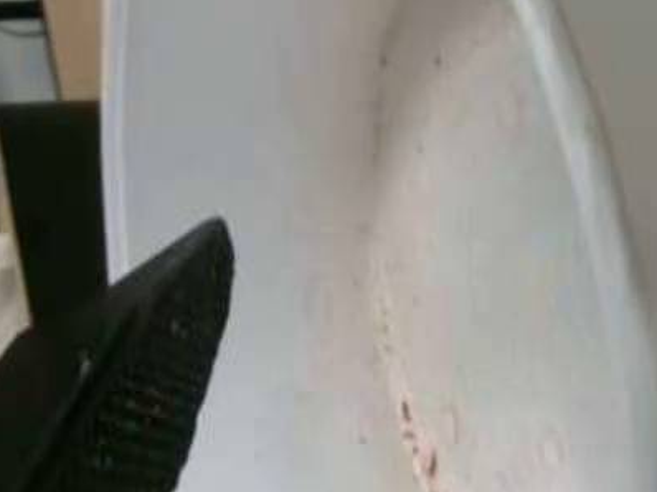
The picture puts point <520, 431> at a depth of 11 inches.
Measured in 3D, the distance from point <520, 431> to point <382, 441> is 3 inches.
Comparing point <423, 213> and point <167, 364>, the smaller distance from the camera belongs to point <167, 364>.
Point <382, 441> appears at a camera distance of 13 inches.
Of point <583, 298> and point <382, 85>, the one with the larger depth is point <382, 85>.
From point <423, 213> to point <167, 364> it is 9 inches.
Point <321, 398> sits 13 inches from the camera.
